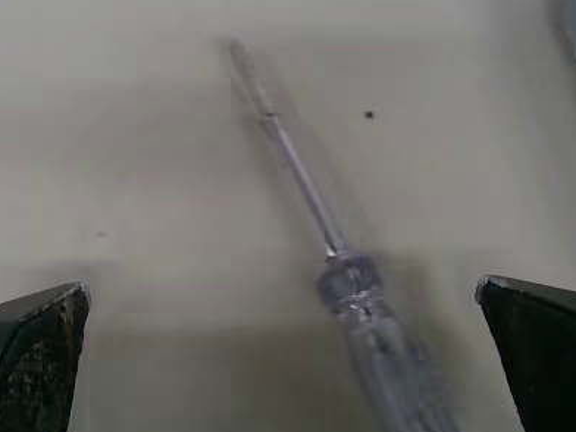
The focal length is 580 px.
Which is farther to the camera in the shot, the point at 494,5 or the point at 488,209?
the point at 494,5

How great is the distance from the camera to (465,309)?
11.0 centimetres

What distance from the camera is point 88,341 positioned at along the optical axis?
0.100 metres

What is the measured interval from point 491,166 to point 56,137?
91mm

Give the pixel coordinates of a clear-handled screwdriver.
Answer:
[354,296]

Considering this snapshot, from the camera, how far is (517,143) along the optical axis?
12.9cm

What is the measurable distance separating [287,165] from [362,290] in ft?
0.101

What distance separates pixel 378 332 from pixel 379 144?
0.042m

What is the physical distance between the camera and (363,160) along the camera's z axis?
0.124m

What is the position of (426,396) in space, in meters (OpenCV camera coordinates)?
(0.024, 0.031, 0.100)

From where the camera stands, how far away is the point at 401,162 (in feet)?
0.408

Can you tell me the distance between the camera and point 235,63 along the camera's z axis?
13.3cm

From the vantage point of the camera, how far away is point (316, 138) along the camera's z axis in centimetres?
12.5

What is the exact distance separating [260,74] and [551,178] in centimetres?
6.6

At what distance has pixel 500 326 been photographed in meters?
0.096

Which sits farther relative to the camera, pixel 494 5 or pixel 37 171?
pixel 494 5

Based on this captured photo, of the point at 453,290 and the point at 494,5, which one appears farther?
the point at 494,5

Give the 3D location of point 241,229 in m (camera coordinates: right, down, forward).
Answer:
(-0.009, 0.003, 0.113)
